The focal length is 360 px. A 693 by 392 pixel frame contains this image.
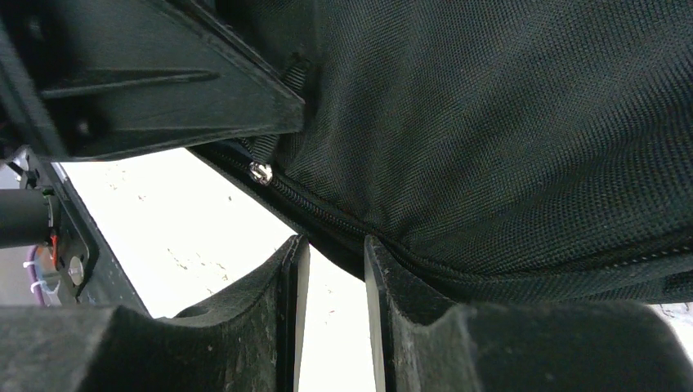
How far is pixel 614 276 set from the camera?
9.9 cm

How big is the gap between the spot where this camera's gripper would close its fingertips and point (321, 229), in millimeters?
9

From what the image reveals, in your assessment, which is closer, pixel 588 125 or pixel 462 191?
pixel 588 125

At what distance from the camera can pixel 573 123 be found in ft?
0.339

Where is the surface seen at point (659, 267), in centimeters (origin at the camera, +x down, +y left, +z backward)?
(1.9, -8.3, -9.4)

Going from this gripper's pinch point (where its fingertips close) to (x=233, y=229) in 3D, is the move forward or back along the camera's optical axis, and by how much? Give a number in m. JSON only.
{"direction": "forward", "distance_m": 0.092}

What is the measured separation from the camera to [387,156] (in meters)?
0.139

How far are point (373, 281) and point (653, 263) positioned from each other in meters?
0.075

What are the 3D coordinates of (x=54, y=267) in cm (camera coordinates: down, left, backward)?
(8.0, 34.0, -40.4)

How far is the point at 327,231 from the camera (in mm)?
152

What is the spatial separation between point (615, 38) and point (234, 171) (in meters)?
0.144

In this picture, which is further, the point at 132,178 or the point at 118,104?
the point at 132,178

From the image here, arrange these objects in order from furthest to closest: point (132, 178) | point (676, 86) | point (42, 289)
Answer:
1. point (42, 289)
2. point (132, 178)
3. point (676, 86)

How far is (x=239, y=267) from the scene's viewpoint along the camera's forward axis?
239mm

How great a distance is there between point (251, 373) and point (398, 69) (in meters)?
0.113

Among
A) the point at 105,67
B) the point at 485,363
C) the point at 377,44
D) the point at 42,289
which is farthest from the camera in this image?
the point at 42,289

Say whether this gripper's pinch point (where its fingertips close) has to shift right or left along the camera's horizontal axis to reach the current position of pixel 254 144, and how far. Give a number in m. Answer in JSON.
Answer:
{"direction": "left", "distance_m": 0.035}

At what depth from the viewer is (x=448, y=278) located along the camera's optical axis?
12.7 centimetres

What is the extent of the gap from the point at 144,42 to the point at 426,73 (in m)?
0.094

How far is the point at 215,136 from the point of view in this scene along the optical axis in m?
0.131

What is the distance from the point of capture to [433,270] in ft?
0.427

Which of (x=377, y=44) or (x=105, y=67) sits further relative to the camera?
(x=377, y=44)

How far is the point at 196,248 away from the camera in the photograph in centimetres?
26.4

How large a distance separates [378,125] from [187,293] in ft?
0.708

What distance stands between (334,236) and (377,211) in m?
0.023

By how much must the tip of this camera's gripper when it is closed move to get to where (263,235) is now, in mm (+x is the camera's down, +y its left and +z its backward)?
(5, 49, -76)

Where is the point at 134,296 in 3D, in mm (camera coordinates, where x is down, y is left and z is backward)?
(90, 195, -320)
